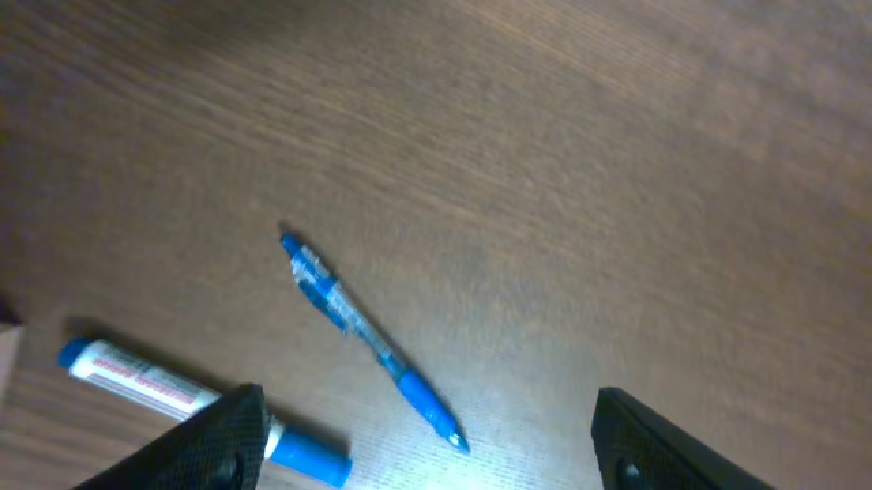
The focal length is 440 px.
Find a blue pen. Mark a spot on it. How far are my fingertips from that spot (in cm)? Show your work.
Where the fingertips would meet: pixel (431, 406), depth ≈ 9.5 cm
Blue pen: pixel (319, 285), depth ≈ 21.6 cm
Forward = object depth - fingertip depth = 21.6 - 9.5 = 12.1 cm
Right of the fingertips ≈ -5.5 cm
Down from the fingertips ≈ -1.5 cm
Total distance = √(forward² + right² + down²) = √(12.1² + (-5.5)² + (-1.5)²) = 13.4 cm
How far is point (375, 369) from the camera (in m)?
0.225
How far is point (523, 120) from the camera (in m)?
0.230
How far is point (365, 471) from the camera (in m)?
0.227
